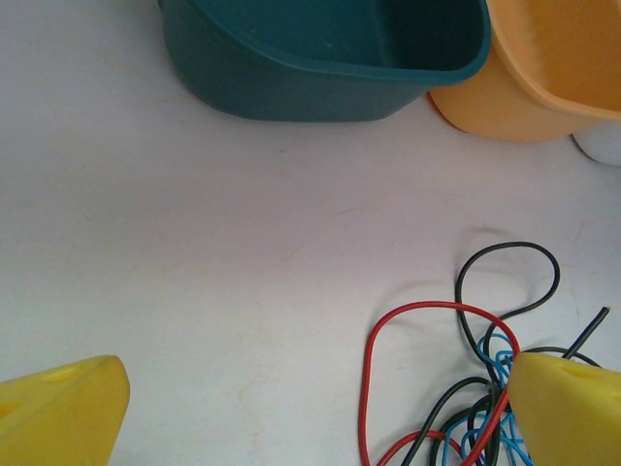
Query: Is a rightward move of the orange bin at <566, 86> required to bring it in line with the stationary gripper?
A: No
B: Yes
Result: A
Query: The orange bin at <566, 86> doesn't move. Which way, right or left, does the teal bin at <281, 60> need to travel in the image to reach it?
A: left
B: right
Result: B
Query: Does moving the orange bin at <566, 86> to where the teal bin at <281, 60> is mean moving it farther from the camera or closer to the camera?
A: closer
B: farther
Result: A
